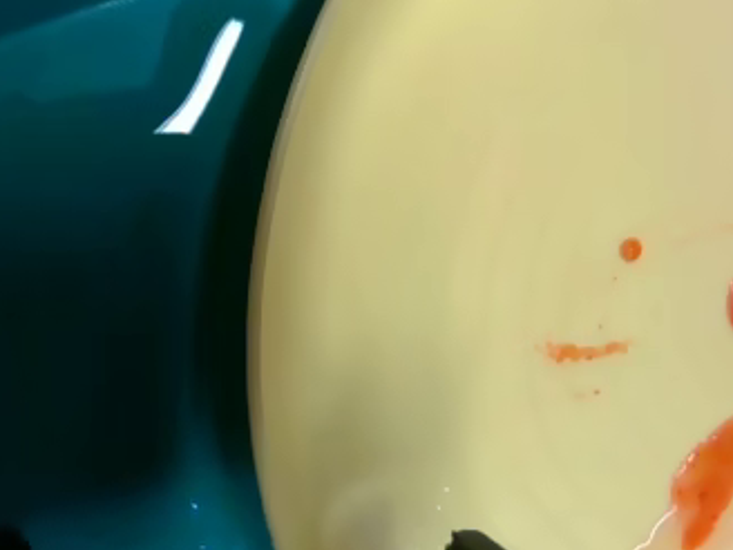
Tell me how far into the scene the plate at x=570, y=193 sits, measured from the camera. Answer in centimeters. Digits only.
12.2
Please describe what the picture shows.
The picture shows part of a cream-coloured plate with orange-red smears and spots on it, beside a glossy dark teal surface.
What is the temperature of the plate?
The photo cannot show this.
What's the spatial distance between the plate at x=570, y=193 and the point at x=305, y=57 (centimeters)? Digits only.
4.9
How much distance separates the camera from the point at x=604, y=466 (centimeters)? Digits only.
13.0
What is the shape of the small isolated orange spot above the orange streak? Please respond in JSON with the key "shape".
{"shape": "round"}
